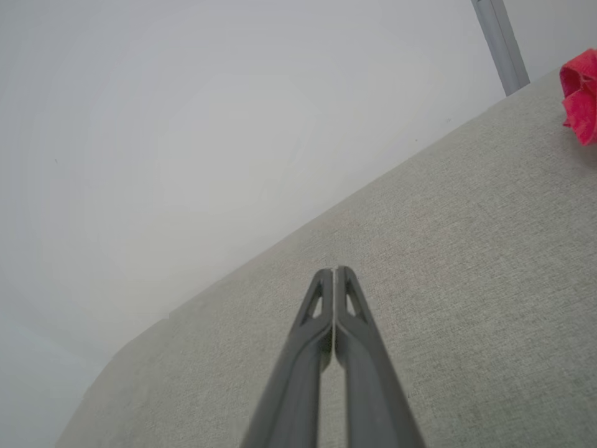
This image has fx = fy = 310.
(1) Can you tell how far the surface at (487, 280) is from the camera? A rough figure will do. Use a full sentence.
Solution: The surface at (487, 280) sits 0.20 meters from the camera.
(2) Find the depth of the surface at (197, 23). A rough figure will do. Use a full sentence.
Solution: The surface at (197, 23) lies at roughly 0.49 meters from the camera.
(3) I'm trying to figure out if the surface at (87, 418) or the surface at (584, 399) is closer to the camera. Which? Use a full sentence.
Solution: Of the surface at (87, 418) and the surface at (584, 399), the shallower in depth is the surface at (584, 399).
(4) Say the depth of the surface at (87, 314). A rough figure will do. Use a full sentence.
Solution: The distance between the lens and the surface at (87, 314) is 0.81 meters.
